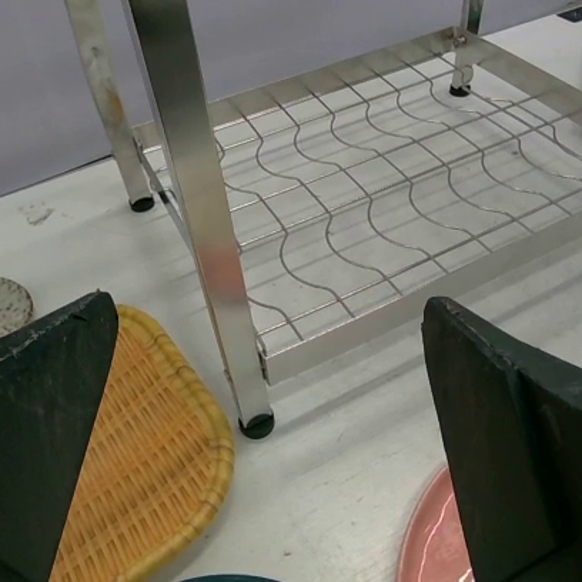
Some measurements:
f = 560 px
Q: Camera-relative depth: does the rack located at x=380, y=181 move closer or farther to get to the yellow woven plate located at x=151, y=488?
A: Closer.
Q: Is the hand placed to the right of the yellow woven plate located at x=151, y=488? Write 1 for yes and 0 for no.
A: 1
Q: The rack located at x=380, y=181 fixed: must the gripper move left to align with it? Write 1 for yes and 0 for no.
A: 0
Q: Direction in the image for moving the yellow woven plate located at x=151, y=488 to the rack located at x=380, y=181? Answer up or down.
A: Up.
